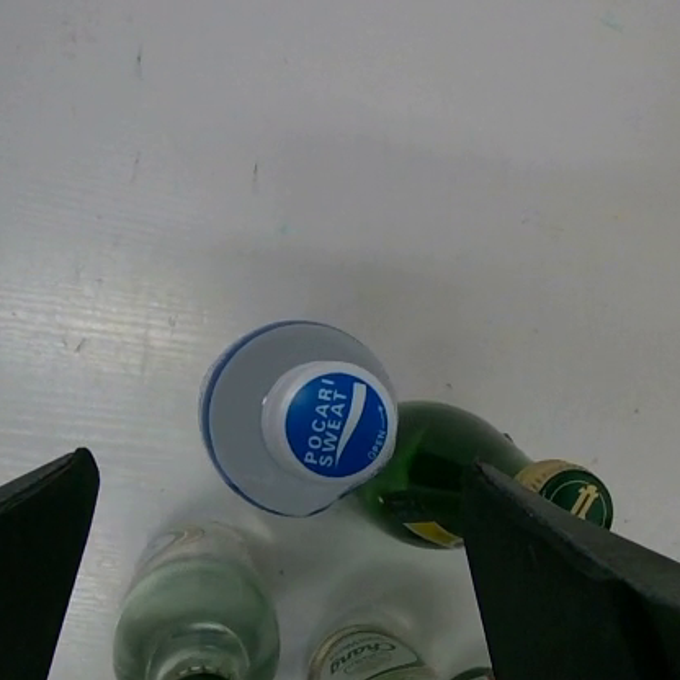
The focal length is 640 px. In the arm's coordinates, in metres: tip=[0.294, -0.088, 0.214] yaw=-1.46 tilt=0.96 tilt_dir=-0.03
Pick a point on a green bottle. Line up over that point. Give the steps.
Green bottle: pixel (414, 497)
Going straight down, the gripper lands at: (271, 470)
Error right in the image: about 0.069 m
Error up in the image: about -0.015 m
Image right, in the arm's axes = (cos(yaw), sin(yaw)) = (cos(-1.46), sin(-1.46)) = (0.111, -0.994)
Image up, in the arm's axes = (-sin(yaw), cos(yaw)) = (0.994, 0.111)
Move = error right * image right + error up * image up = 0.069 * (0.111, -0.994) + (-0.015) * (0.994, 0.111) = (-0.007, -0.070) m
New position = tip + move = (0.294, -0.088) + (-0.007, -0.070) = (0.287, -0.158) m
Distance to move = sqrt((-0.007)^2 + (-0.070)^2) = 0.070 m
Lined up before the move (within 0.02 m)? 0.070 >= 0.02, so no
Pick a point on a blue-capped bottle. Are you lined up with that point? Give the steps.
Blue-capped bottle: pixel (298, 416)
Going straight down, the gripper lands at: (271, 470)
Error right in the image: about 0.005 m
Error up in the image: about 0.014 m
Image right, in the arm's axes = (cos(yaw), sin(yaw)) = (cos(-1.46), sin(-1.46)) = (0.111, -0.994)
Image up, in the arm's axes = (-sin(yaw), cos(yaw)) = (0.994, 0.111)
Move = error right * image right + error up * image up = 0.005 * (0.111, -0.994) + 0.014 * (0.994, 0.111) = (0.014, -0.003) m
New position = tip + move = (0.294, -0.088) + (0.014, -0.003) = (0.308, -0.091) m
Distance to move = sqrt(0.014^2 + (-0.003)^2) = 0.014 m
Lined up (within 0.02 m)? 0.014 < 0.02, so yes
